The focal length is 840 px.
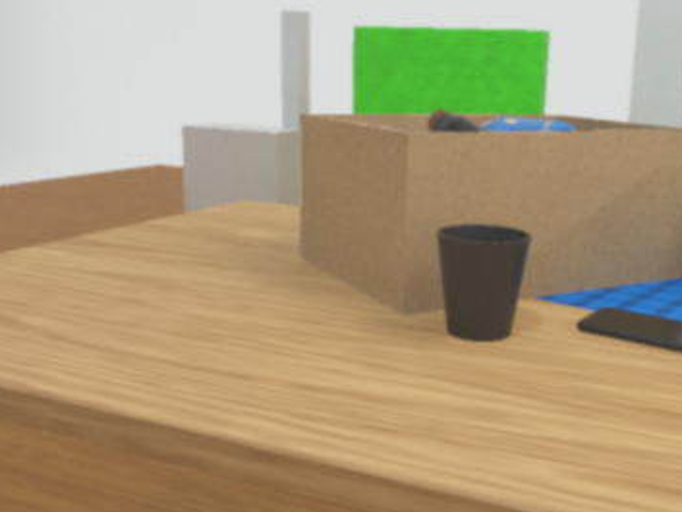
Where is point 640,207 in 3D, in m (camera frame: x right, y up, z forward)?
(0.325, 0.053, 0.888)

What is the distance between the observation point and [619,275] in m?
0.895

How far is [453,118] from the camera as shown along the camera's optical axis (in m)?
0.920

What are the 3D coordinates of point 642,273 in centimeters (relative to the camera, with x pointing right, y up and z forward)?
(33.6, -1.9, 90.9)

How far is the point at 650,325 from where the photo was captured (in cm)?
73.1

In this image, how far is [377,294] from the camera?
83.7cm

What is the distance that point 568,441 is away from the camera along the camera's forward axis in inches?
20.53

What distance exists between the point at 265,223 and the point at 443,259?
1.831 feet

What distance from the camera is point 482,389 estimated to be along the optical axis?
1.998ft

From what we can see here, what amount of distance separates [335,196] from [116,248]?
12.14 inches

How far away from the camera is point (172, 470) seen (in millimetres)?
1851

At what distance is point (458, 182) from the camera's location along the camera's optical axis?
0.785 m
